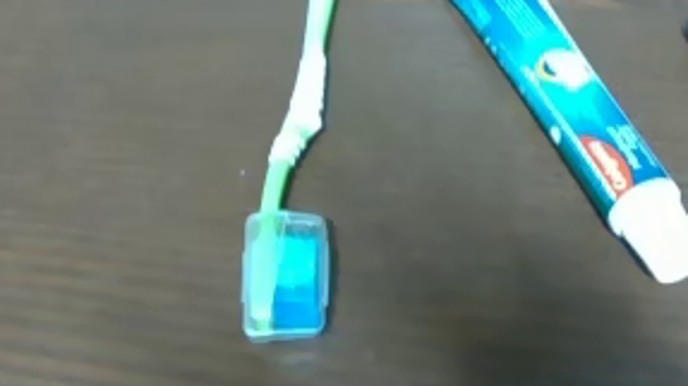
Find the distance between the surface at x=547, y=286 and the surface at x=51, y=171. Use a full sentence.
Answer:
The vector from the surface at x=547, y=286 to the surface at x=51, y=171 has a length of 16.4 centimeters.
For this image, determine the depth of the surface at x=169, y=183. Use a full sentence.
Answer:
Along the camera's viewing axis, the surface at x=169, y=183 is 25.8 centimeters out.
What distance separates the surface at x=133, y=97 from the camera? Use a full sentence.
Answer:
Looking through the camera, the surface at x=133, y=97 is about 28.2 centimeters away.
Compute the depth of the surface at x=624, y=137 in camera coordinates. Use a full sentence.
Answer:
The camera sees the surface at x=624, y=137 at a depth of 22.2 centimeters.
